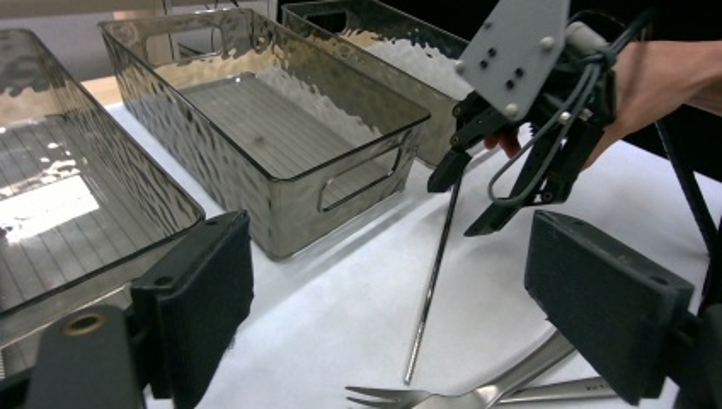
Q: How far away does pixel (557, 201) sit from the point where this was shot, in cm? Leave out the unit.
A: 23.4
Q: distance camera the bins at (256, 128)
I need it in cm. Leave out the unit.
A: 36.9
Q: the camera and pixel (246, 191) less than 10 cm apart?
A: Nope.
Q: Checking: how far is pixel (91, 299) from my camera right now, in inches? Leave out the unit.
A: 6.0
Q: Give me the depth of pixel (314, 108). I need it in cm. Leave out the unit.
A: 39.5
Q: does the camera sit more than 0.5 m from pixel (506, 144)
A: Nope.
